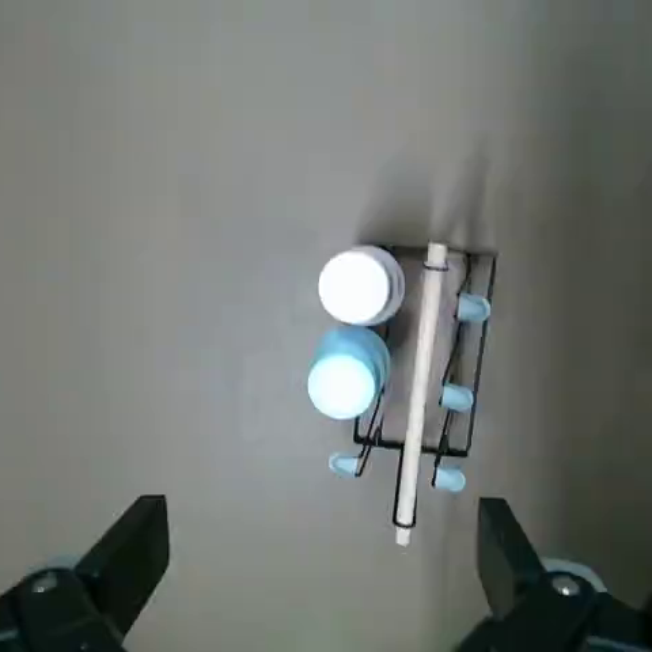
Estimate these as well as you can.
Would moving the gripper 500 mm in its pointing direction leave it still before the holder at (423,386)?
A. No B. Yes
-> A
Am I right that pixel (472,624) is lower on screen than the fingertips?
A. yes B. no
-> A
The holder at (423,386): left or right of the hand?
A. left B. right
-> B
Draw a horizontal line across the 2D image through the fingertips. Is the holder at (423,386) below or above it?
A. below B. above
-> B
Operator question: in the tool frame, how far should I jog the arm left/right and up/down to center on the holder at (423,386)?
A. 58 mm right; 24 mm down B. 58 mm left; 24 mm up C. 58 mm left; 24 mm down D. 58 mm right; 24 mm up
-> A
